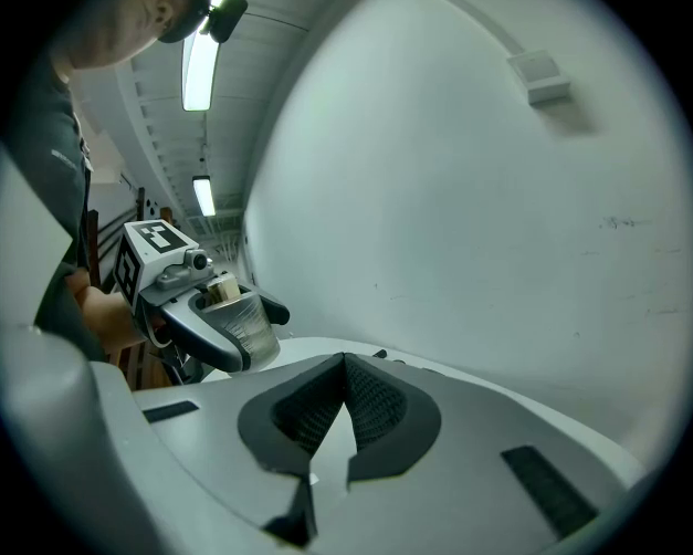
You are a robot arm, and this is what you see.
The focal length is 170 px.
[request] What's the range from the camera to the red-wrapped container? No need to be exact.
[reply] I can't answer that: there isn't a red-wrapped container in the photo.
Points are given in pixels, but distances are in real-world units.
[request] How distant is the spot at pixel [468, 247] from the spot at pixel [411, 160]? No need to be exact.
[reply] Around 242mm.
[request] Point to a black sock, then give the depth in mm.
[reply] I don't see the black sock anywhere in the frame.
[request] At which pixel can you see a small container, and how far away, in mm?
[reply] [240, 322], 136mm
